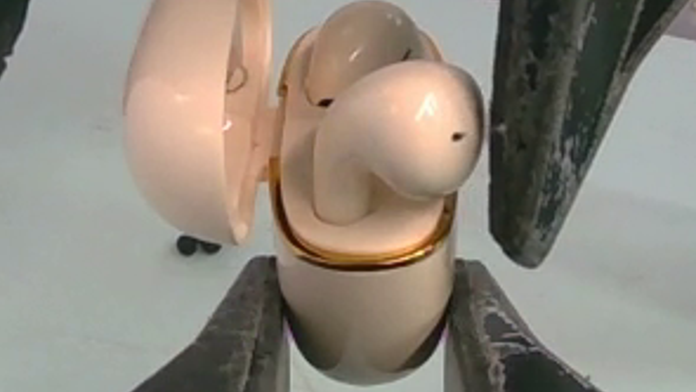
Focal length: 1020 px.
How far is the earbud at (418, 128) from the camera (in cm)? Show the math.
Actual size: about 1.9 cm
Edge pixels: (315, 159), (483, 110)
Apparent size = sqrt((483 - 315)^2 + (159 - 110)^2) = 175 px
Distance = focal length * actual size / apparent size = 1020 * 1.9 / 175 = 11.1 cm
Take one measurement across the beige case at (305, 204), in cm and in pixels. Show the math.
Actual size: about 5.3 cm
Edge pixels: (154, 2), (421, 359)
Apparent size = sqrt((421 - 154)^2 + (359 - 2)^2) = 446 px
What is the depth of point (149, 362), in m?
0.526
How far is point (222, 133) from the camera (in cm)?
10.7
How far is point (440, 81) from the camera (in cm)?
10.4
